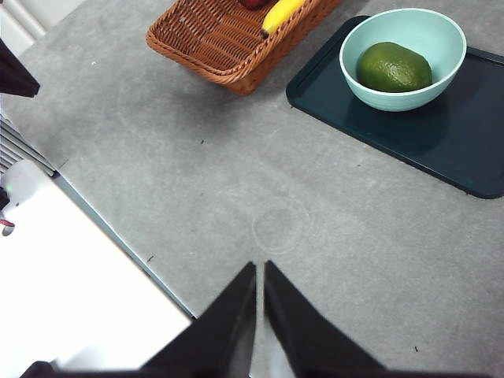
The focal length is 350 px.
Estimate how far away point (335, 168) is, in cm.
38.9
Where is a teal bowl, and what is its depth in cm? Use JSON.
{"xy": [391, 101], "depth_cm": 34.9}
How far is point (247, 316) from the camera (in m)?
0.095
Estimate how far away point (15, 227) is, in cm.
48.3
